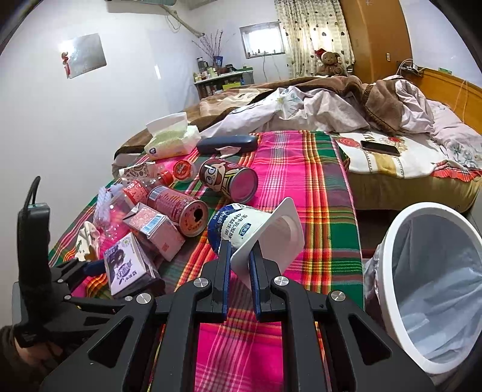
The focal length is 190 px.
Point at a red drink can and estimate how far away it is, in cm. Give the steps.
Position in the image: (236, 181)
Edges: (221, 191), (236, 164)
Span in the image = √((236 − 221)² + (191 − 164)²) = 31 px
Physical span ≈ 4.2 cm
Depth = focal length × physical span / span in the image = 190 × 4.2 / 31 = 25.7 cm
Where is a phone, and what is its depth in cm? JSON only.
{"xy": [370, 146], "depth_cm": 51.7}
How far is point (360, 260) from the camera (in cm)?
15.6
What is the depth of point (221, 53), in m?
2.05
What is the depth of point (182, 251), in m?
0.22
